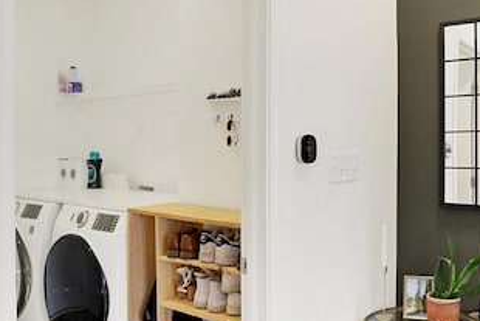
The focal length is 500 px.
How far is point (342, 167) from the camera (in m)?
1.962
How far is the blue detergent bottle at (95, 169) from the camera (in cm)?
346.3
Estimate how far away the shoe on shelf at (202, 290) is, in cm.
223.0
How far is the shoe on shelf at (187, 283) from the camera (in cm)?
234.0
